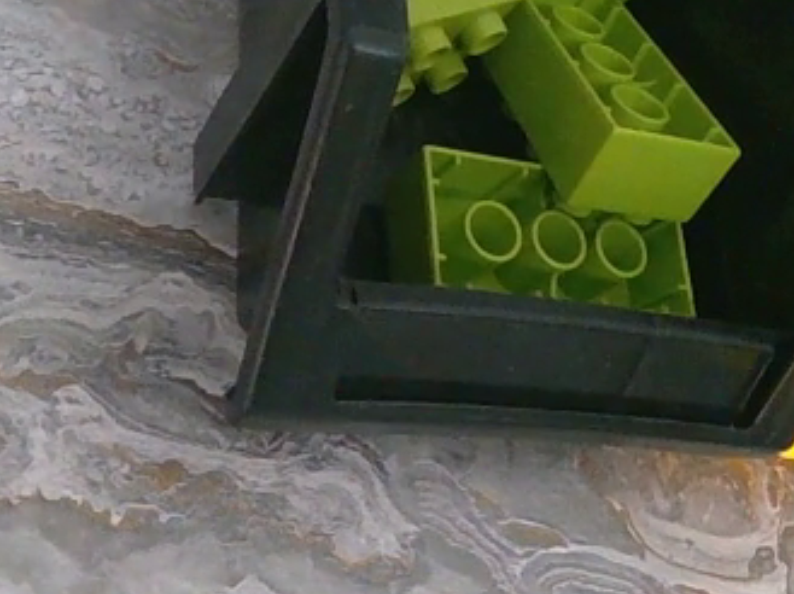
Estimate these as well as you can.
Prompt: If a marble started at the long lime green lego at (x=626, y=138) and rolled straight toward the right edge of the photo, would it cross the photo's centre line?
Response: No.

Prompt: Which direction, left or right, would a camera pan that heads toward the long lime green lego at (x=626, y=138)?
Response: Right.

